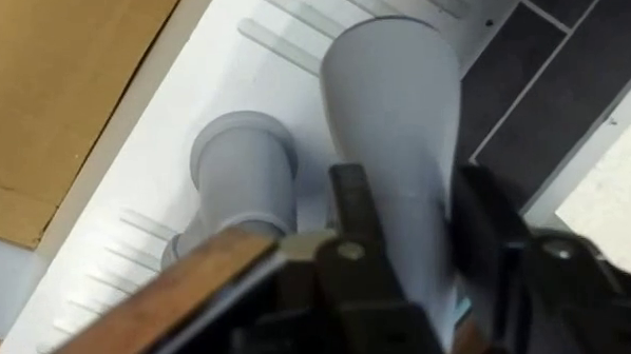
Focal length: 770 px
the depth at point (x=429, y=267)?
0.151 meters

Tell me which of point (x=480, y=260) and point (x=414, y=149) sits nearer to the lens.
point (x=480, y=260)

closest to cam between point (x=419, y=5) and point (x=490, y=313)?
point (x=490, y=313)

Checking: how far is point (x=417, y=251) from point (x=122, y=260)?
0.254 meters

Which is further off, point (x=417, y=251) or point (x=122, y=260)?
point (x=122, y=260)

